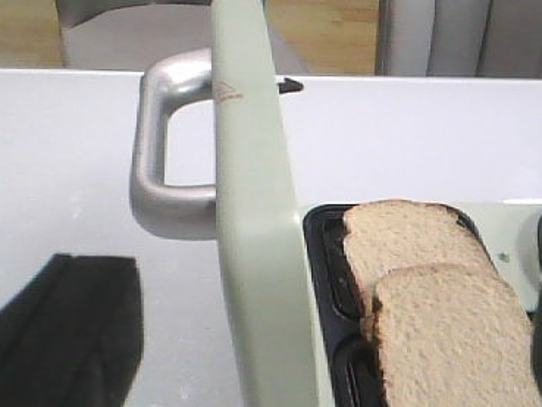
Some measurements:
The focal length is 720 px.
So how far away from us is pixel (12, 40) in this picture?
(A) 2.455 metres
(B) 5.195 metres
A
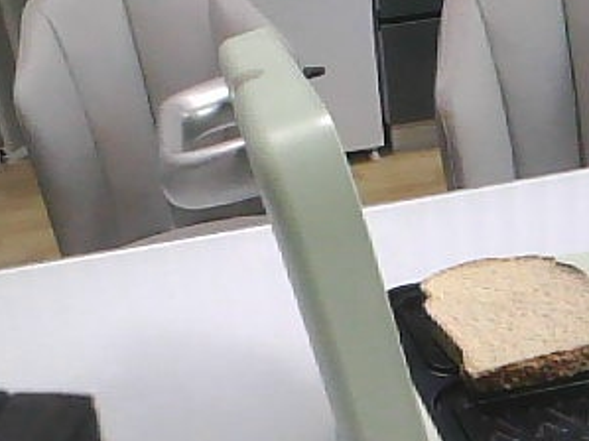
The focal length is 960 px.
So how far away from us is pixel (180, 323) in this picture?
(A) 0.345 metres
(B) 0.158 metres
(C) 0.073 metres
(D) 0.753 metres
D
